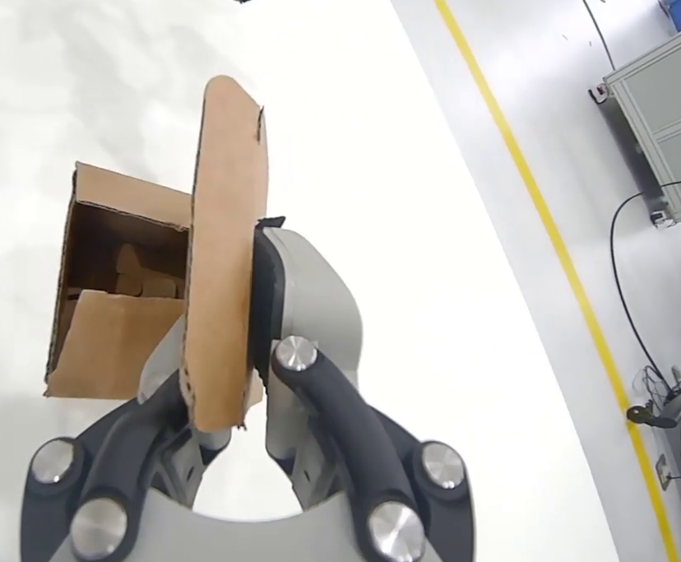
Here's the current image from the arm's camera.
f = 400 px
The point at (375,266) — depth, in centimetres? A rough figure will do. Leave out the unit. 32
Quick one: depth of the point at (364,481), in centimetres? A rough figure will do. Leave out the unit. 7
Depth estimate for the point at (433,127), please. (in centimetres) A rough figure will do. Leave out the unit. 40
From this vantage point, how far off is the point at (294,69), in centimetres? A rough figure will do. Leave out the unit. 32
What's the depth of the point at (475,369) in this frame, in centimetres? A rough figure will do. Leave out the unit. 36
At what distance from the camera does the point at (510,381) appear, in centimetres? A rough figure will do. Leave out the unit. 38
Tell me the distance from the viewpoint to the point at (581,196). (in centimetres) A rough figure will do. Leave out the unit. 220
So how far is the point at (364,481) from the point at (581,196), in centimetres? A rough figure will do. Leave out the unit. 248
